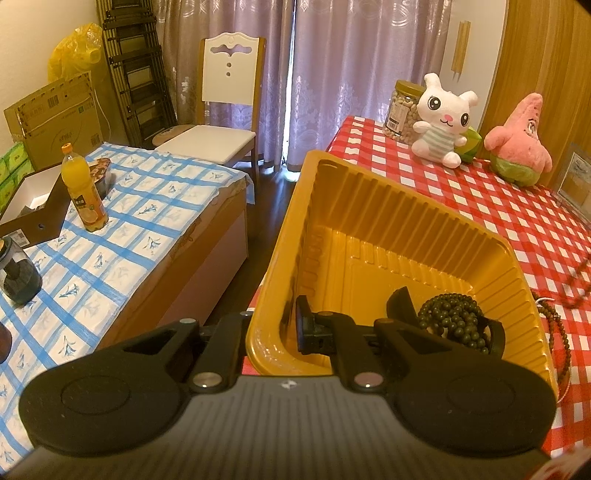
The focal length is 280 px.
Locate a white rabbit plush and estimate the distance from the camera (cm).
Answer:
(443, 122), 45.2 cm

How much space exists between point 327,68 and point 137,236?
127.6 cm

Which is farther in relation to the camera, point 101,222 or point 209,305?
point 209,305

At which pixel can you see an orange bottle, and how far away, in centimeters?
(83,188), 59.5 centimeters

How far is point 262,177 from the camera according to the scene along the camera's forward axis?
5.688 feet

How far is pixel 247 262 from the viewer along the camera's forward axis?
126.0 centimetres

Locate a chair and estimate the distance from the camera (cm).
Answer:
(228, 86), 126.2 cm

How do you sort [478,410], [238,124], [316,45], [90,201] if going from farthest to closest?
[238,124] > [316,45] > [90,201] > [478,410]

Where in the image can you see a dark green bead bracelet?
[454,321]

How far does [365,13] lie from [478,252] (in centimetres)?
141.3

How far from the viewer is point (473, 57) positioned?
59.5cm

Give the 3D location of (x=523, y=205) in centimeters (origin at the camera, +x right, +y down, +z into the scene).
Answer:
(53.0, -6.4, 45.0)

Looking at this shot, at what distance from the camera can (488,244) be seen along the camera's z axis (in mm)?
255

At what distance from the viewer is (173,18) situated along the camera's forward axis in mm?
1329

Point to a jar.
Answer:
(400, 107)

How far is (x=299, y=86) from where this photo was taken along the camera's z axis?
1.418m

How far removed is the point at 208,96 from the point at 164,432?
1574mm

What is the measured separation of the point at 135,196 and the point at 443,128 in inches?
34.74

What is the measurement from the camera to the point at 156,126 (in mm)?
1774

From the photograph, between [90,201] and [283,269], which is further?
[90,201]

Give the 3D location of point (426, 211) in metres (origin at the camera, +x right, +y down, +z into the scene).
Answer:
(0.138, -0.022, 0.252)

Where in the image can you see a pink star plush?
(521, 140)

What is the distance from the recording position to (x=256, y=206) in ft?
5.042
